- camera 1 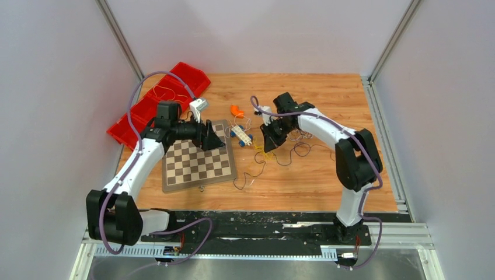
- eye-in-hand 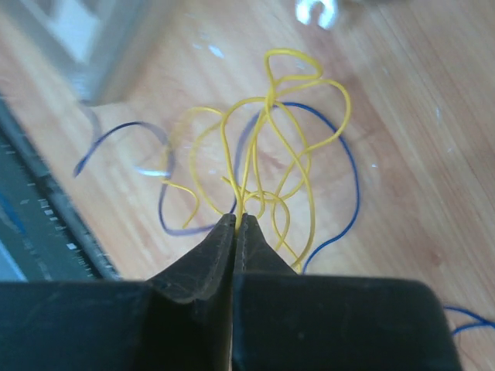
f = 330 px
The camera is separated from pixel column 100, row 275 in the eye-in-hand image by 34.6 centimeters.
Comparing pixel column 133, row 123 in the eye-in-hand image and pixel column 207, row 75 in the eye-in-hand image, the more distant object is pixel column 133, row 123 in the eye-in-hand image.
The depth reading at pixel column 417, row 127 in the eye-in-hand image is 16.7 centimeters.
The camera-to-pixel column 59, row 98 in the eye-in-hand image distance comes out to 27.4 centimeters.
